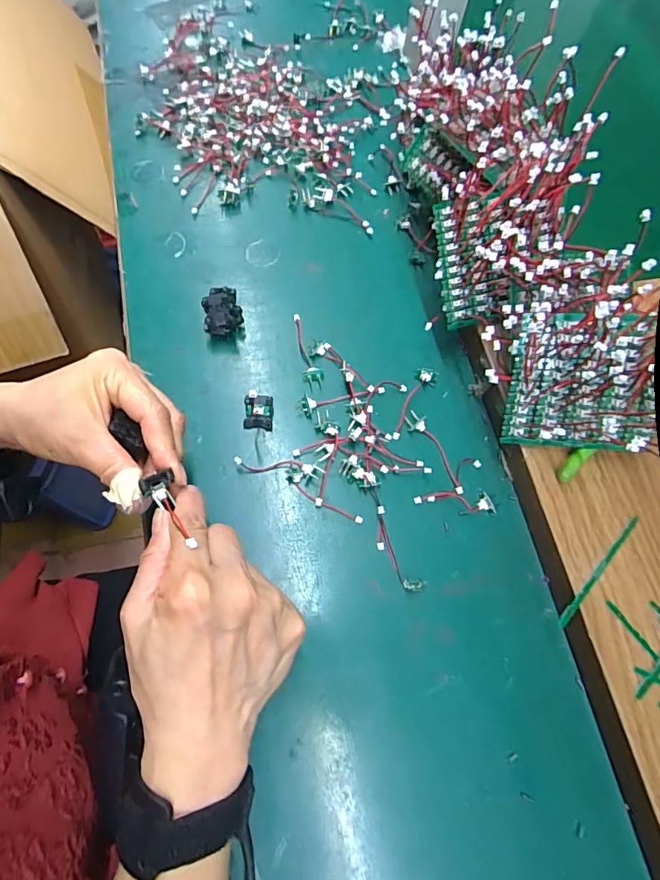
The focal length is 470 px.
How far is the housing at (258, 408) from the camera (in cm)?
34.3
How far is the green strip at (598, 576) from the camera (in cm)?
28.4
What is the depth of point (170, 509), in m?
0.244
